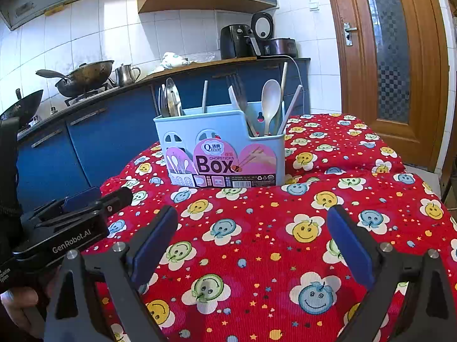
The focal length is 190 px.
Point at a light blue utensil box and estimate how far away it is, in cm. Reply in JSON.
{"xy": [220, 128], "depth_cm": 24.1}
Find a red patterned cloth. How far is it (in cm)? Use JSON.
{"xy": [243, 266], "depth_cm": 15.0}
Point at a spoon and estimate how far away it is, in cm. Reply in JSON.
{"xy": [270, 94], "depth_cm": 26.8}
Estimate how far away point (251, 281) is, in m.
0.134
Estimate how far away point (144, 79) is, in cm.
62.5
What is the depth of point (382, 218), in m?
0.161
